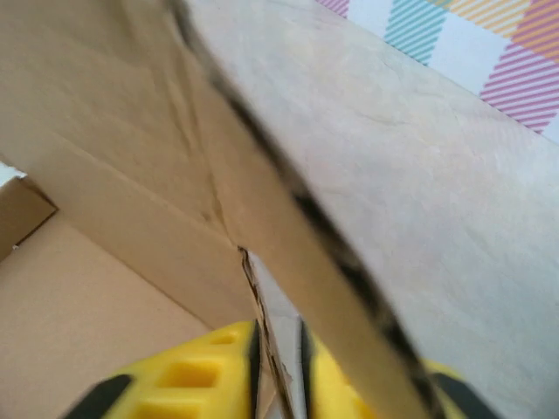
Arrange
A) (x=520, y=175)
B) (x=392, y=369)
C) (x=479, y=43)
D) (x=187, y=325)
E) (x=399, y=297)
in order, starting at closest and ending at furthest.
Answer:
(x=392, y=369) < (x=187, y=325) < (x=399, y=297) < (x=520, y=175) < (x=479, y=43)

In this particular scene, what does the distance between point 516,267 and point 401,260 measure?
105 millimetres

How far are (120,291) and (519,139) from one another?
18.28 inches

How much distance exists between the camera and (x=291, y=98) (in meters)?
0.459

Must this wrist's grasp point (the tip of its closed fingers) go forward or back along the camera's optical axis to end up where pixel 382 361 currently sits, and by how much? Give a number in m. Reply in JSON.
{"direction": "back", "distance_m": 0.024}

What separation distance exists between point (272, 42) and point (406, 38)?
0.202 metres

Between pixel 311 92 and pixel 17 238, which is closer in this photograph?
pixel 17 238

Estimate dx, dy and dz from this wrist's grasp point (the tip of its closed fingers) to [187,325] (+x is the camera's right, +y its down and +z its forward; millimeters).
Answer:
(-72, 57, 181)

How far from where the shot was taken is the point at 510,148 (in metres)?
0.398

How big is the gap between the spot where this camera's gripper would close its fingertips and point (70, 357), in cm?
24.7

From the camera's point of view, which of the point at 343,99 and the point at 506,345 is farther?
the point at 343,99

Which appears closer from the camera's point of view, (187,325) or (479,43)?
(187,325)

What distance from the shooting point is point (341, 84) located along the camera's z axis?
0.474 meters

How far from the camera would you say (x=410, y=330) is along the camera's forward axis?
28.2cm

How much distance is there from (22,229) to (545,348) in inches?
18.02

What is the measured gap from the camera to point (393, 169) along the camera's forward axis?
383 millimetres

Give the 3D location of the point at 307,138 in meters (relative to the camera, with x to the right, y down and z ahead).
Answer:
(0.038, -0.087, 0.414)

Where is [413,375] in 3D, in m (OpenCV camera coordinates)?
(0.025, 0.030, 0.062)

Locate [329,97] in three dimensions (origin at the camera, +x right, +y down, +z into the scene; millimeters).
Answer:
(73, -152, 458)

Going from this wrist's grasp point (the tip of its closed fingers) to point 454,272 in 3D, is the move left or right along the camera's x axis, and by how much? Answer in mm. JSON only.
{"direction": "right", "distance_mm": 162}

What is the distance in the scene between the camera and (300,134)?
418 mm

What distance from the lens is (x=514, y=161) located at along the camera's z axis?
386mm

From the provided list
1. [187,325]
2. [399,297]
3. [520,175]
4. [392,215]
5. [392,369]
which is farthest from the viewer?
[520,175]

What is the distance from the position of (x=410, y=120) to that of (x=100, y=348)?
0.413m

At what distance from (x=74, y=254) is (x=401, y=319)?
0.960 feet

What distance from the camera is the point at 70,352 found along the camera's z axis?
265 millimetres

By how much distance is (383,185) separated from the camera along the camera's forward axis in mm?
370
